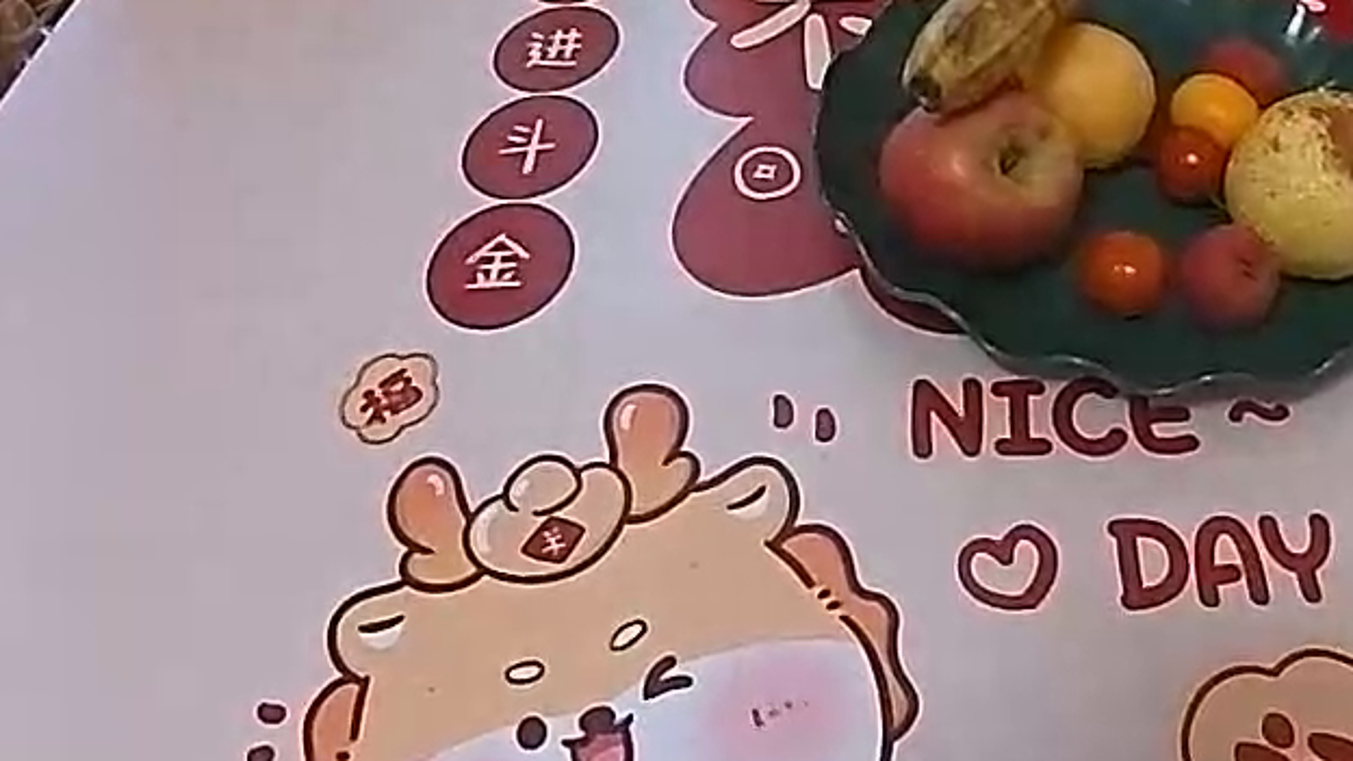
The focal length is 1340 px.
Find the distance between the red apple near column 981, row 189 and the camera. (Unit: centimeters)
42.1 centimeters, roughly.
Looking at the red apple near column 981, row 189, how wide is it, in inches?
roughly 2.6 inches
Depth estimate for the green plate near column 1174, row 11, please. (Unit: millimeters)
537 millimeters.
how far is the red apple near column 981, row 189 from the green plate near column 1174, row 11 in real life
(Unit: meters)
Around 0.181 meters.
